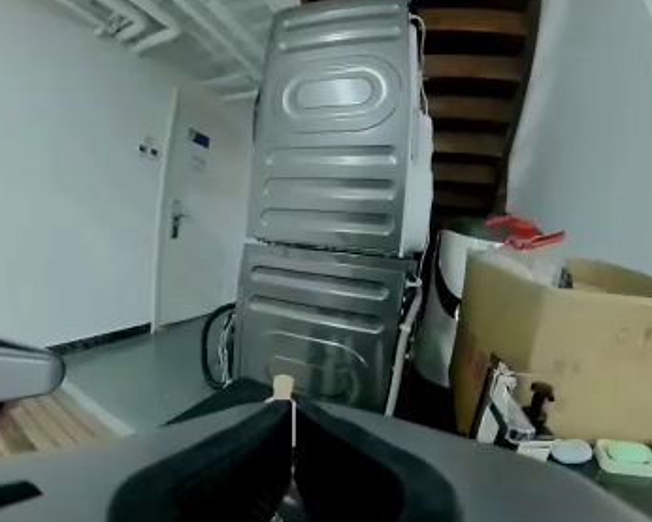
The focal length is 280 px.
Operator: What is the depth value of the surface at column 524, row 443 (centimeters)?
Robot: ~34.5 centimeters.
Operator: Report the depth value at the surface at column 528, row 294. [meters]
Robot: ~0.451 meters.
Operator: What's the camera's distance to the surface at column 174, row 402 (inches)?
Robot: ~50.2 inches.
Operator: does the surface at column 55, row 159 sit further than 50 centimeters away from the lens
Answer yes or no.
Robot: Yes.
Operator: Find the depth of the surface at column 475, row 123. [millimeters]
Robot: ~1701 millimeters.
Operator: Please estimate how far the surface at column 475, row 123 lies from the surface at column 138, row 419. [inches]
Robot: ~101.4 inches.
